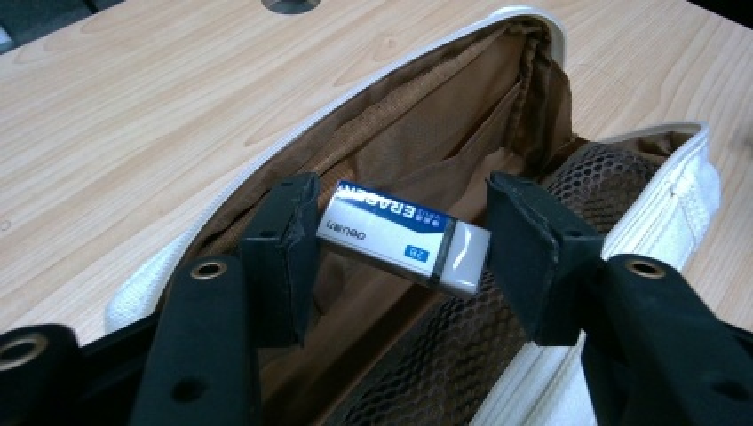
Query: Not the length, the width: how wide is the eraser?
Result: 1.7 cm
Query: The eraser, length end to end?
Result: 4.0 cm
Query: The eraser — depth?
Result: 9.0 cm
